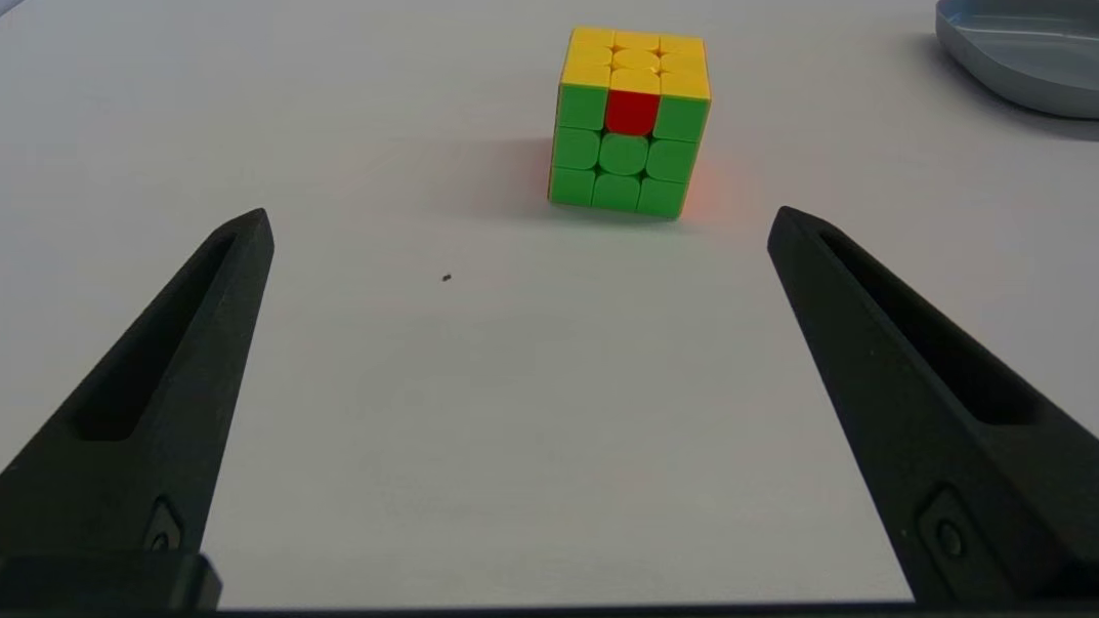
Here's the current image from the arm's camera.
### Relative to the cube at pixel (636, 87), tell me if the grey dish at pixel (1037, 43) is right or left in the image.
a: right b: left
a

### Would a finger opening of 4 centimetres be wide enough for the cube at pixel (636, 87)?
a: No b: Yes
a

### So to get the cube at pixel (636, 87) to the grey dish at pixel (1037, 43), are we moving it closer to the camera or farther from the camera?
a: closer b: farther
b

